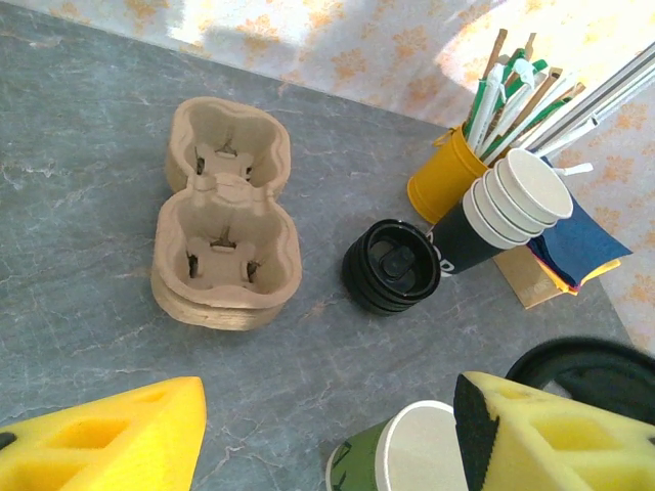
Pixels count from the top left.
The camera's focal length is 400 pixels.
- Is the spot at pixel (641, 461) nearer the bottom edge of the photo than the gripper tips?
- Yes.
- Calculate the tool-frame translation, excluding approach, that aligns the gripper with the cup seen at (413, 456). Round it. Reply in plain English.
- Aligning the claw with the cup seen at (413, 456) in the tool frame takes 6 centimeters to the right and 18 centimeters down.
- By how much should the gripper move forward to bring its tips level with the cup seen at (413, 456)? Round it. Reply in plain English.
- The approach depth from the fingertips to the cup seen at (413, 456) is about 12 centimeters.
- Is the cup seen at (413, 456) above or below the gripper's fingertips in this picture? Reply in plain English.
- The cup seen at (413, 456) appears below the gripper's fingertips in the picture.
